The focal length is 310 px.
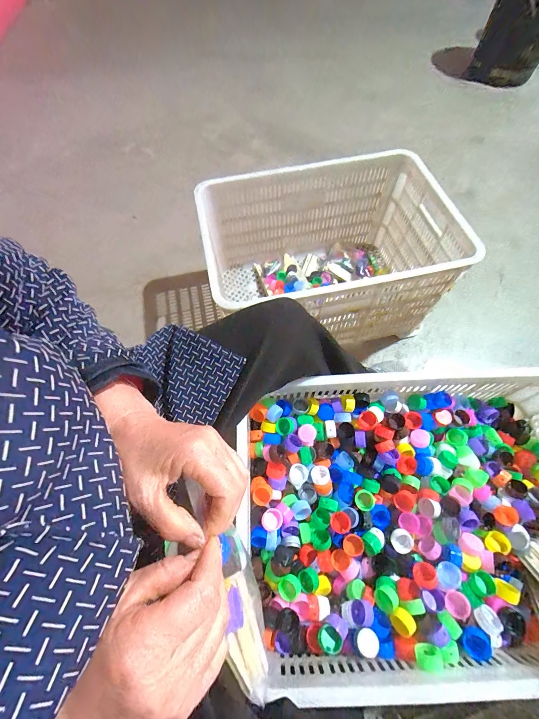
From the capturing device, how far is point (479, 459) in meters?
0.575

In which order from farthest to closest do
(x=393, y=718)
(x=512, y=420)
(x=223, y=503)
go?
(x=512, y=420), (x=393, y=718), (x=223, y=503)

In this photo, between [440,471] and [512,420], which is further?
[512,420]

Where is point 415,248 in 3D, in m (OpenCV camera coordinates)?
(0.407, -0.310, 0.850)

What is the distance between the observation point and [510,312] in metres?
0.983

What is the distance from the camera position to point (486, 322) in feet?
3.241

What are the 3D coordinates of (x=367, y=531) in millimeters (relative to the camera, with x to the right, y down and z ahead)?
(164, 287, 508)

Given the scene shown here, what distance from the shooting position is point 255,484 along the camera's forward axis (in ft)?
1.753

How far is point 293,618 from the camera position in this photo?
46.4cm

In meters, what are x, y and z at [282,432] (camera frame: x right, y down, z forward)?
(0.025, 0.136, 0.567)

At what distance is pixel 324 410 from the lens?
1.914 ft

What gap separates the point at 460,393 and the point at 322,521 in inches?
14.28

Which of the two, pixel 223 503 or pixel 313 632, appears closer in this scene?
pixel 223 503

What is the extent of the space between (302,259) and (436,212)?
0.405 metres

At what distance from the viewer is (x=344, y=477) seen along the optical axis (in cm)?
54.8

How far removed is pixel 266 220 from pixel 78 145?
978 mm

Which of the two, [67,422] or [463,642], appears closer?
[67,422]

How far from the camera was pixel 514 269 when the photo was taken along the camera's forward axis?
3.414 ft

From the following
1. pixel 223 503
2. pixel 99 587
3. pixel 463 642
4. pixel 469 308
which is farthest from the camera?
pixel 469 308

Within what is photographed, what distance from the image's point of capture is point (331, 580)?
1.671ft

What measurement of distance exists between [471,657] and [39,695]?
0.534m

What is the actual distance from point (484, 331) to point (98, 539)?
114.3 cm

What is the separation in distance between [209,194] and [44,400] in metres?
0.771
